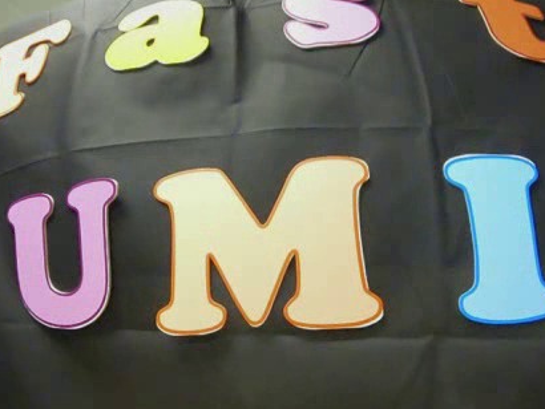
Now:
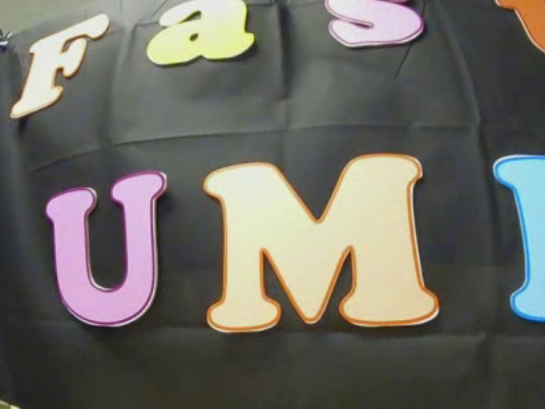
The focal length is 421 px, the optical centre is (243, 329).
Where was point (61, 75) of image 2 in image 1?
[24, 80]
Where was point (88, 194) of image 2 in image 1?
[46, 200]
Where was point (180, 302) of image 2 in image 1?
[133, 305]
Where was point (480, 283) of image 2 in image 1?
[427, 285]
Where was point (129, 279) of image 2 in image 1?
[84, 283]
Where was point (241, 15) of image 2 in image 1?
[197, 18]
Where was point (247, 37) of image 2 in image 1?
[202, 41]
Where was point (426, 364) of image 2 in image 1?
[372, 367]
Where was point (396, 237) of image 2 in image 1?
[341, 240]
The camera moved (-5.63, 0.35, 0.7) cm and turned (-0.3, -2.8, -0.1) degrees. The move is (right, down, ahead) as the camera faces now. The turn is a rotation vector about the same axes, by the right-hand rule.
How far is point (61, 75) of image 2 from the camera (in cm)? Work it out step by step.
Match in image 1: (24, 80)
Lens distortion: too large to triangulate
Depth by eye ≈ 79.9 cm
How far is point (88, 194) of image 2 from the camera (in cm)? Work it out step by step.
Match in image 1: (46, 200)
Lens distortion: too large to triangulate
Depth by eye ≈ 78.9 cm
